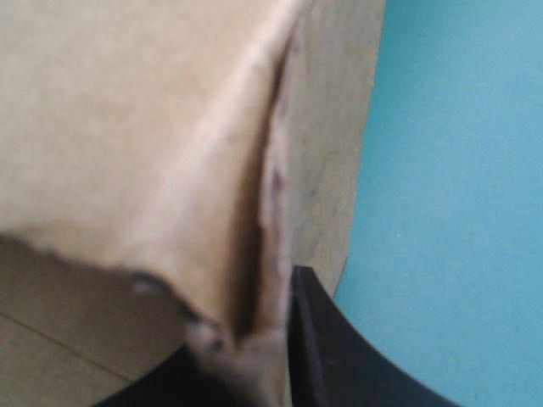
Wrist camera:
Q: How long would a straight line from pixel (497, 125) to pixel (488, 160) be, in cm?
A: 2.7
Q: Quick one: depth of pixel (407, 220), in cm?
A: 24.0
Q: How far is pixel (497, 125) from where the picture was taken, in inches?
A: 10.3
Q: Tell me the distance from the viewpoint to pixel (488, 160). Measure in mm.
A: 251
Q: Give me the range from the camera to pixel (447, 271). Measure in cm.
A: 22.4
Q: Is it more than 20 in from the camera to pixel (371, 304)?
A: No
